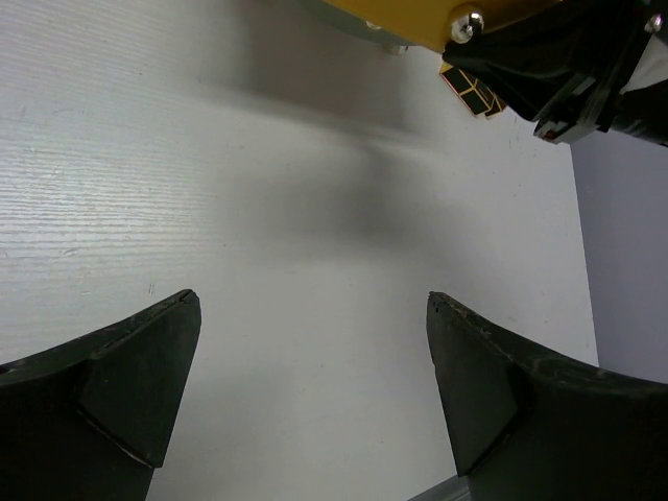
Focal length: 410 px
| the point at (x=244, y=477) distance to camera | 28.0 centimeters. |
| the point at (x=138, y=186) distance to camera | 25.9 centimeters. |
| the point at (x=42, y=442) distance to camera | 6.8 centimeters. |
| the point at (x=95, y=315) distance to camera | 23.8 centimeters. |
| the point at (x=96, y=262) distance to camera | 24.1 centimeters. |
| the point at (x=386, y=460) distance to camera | 35.6 centimeters. |
